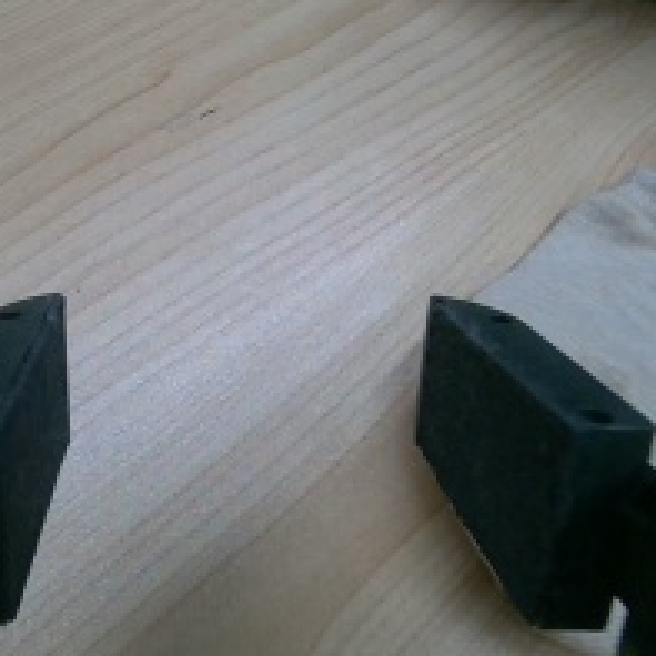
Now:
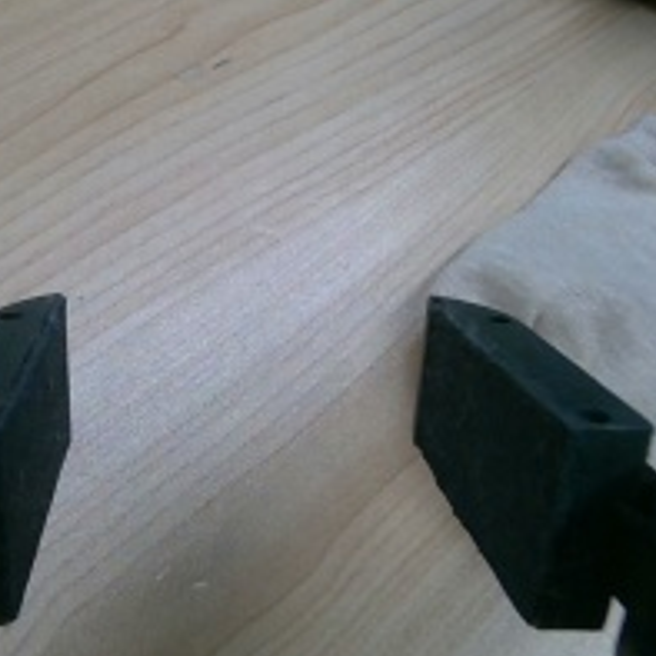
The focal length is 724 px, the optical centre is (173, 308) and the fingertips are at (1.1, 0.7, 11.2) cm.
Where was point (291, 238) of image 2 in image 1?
[281, 298]
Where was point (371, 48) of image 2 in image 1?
[360, 95]
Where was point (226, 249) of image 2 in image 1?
[215, 310]
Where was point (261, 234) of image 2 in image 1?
[250, 295]
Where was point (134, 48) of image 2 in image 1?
[120, 97]
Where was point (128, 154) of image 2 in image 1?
[113, 210]
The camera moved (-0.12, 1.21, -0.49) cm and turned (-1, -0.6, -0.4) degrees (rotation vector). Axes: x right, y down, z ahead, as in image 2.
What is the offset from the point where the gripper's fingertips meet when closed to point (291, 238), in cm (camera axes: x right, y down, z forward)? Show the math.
Same point in image 1: (281, 298)
Lens distortion: small
Corrected for the turn = (281, 298) rotated by (1, 0.6, 0.4) degrees = (289, 286)
Parallax in y = 286 - 238 = 48 px
Pixels from centre = 286 - 308 = -22 px
Depth = (focal length × move down - pixels from centre × move ahead) / parallax = (724 × 1.21 - (-22) × (-0.49)) / 48 = (876.04 - 10.78) / 48 = 865.26 / 48 = 18.0 cm
Right of the camera = (x - centre x) × depth / focal length = (291 - 173) × 18.0 / 724 = 2.9 cm
Down from the camera = (y - centre y) × depth / focal length = (238 - 308) × 18.0 / 724 = -1.7 cm
From the fingertips = (right, down, depth) - fingertips = (2.9, -1.7, 18.0) - (1.1, 0.7, 11.2) = (1.8, -2.4, 6.8) cm
Would the fingertips close on that exact spot? no
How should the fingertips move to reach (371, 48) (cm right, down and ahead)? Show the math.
Same point in image 1: (360, 95)
Lens distortion: small
Corrected for the turn = (360, 95) rotated by (1, 0.6, 0.4) degrees = (371, 82)
Parallax in y = 82 - 48 = 34 px
Pixels from centre = 82 - 308 = -226 px
Depth = (focal length × move down - pixels from centre × move ahead) / parallax = (724 × 1.21 - (-226) × (-0.49)) / 34 = (876.04 - 110.74) / 34 = 765.3 / 34 = 22.5 cm
Right of the camera = (x - centre x) × depth / focal length = (371 - 173) × 22.5 / 724 = 6.2 cm
Down from the camera = (y - centre y) × depth / focal length = (48 - 308) × 22.5 / 724 = -8.1 cm
From the fingertips = (right, down, depth) - fingertips = (6.2, -8.1, 22.5) - (1.1, 0.7, 11.2) = (5.1, -8.8, 11.3) cm
Would the fingertips close on that exact spot? no
